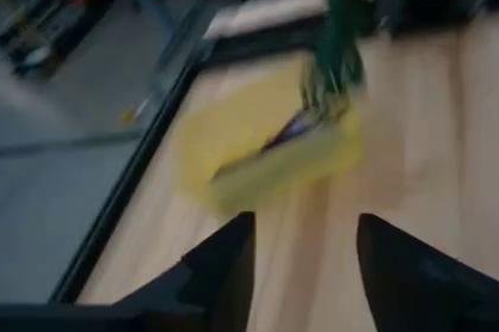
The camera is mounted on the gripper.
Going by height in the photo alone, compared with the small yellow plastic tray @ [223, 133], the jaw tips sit lower.
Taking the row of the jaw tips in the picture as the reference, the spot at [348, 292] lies below it.
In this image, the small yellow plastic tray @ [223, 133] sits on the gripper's left.
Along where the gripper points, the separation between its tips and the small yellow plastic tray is 0.366 m.
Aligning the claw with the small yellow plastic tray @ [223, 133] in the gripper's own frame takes 0.079 m to the left and 0.068 m down.
